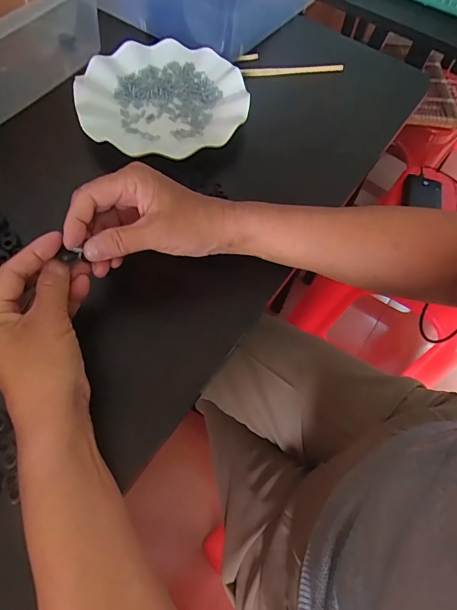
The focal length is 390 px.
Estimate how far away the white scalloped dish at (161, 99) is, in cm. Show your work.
Edges: (73, 97), (250, 97)
Physical size ≈ 19.8 cm
Size in the image = 250 - 73 = 177 px
Depth = focal length * physical size / size in the image = 390 * 19.8 / 177 = 43.6 cm
